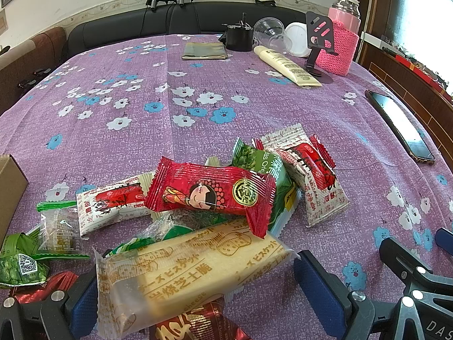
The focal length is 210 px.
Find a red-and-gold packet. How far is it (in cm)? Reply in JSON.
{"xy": [229, 189], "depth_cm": 9.8}
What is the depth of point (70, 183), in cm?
14.8
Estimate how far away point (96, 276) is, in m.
0.08
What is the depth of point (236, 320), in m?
0.09
